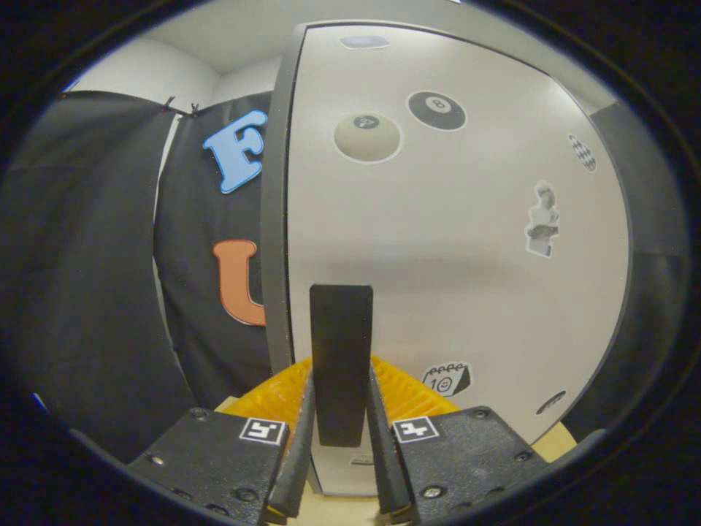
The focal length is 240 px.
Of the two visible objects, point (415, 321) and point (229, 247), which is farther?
point (229, 247)

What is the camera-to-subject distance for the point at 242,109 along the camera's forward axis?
2.386 feet

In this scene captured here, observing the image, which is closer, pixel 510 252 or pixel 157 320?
pixel 510 252

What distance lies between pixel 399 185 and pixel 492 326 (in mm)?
135

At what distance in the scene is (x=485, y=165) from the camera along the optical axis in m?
0.144

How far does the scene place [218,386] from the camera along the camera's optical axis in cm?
75.7

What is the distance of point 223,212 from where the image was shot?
0.781m

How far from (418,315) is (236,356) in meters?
0.888

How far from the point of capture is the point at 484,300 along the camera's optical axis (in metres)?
0.151

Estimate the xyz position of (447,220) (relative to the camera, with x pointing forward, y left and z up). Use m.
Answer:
(0.152, -0.066, 0.034)

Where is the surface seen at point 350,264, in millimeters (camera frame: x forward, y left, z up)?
(159, 0, -1)

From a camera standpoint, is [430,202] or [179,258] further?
[179,258]

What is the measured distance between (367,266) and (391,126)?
121 millimetres

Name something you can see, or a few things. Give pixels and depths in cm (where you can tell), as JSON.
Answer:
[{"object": "dark grey edge band", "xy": [276, 218]}, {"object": "shoe cabinet door", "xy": [458, 278], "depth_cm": 15.3}, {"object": "black eight ball", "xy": [436, 109]}, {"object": "small calendar-like sticker", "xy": [446, 378], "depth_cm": 15.6}, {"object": "cream billiard ball", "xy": [367, 136], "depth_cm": 15.2}, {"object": "black door handle", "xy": [341, 343], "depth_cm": 12.1}]

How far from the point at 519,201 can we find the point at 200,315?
3.431 feet

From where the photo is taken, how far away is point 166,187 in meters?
0.828

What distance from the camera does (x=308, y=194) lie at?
0.525 ft

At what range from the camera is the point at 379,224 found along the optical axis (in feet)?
0.515
